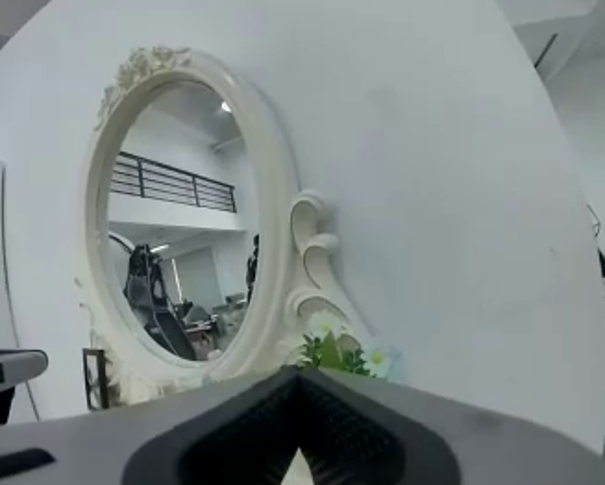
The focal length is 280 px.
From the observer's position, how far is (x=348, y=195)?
15.75 inches

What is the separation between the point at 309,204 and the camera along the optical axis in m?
0.371

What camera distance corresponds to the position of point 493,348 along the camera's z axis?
33.2 centimetres

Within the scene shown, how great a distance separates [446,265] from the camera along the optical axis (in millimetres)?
356

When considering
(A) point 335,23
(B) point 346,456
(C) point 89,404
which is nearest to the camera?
(B) point 346,456

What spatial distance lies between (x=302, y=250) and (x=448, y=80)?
33.3cm

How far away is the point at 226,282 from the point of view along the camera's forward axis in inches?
18.67

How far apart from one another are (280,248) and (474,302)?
0.280 m

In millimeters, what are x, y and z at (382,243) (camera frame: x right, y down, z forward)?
(112, 1, 385)

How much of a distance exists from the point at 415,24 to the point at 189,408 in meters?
0.540

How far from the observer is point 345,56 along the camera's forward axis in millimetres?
398

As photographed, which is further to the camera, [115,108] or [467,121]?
[115,108]

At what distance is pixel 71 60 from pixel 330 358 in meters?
1.213

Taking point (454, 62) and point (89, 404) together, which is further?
point (89, 404)

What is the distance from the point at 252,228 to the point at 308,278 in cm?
13.4

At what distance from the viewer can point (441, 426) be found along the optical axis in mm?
65

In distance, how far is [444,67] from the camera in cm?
35.3

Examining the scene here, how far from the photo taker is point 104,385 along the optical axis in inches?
19.86

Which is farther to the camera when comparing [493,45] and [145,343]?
[145,343]

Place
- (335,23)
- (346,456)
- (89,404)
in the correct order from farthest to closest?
1. (89,404)
2. (335,23)
3. (346,456)

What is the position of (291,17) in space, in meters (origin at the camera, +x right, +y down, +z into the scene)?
(-0.020, -0.411, 0.427)

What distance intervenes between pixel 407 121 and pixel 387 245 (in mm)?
183

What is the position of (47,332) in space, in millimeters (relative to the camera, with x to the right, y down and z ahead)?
(-822, 295, 695)
